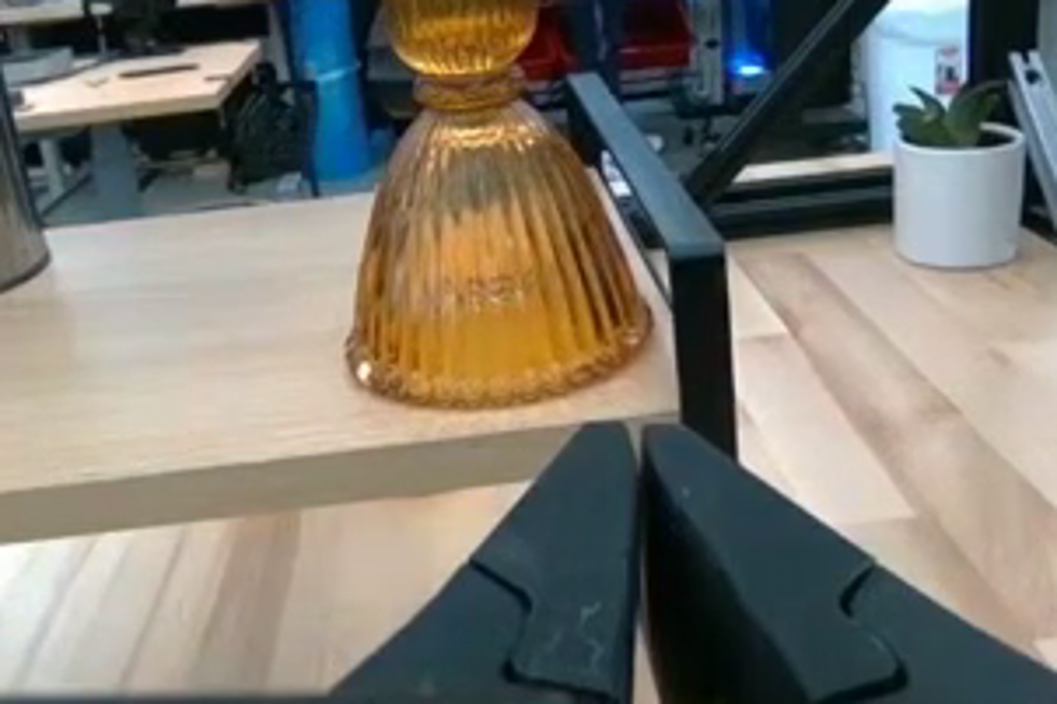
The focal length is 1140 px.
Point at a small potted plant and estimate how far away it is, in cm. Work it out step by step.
Position in the image: (957, 173)
Edge pixels: (959, 92), (959, 267)
Span in pixels = 267 - 92 = 175 px
Physical span: about 10.8 cm
Depth = focal length * physical span / span in pixels = 1140 * 10.8 / 175 = 70.4 cm
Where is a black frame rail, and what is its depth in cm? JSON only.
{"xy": [670, 225], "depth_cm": 21.9}
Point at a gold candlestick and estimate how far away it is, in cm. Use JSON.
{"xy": [498, 299], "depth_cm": 22.4}
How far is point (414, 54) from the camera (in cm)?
22.8
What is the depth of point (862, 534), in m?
0.431
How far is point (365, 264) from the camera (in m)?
0.244
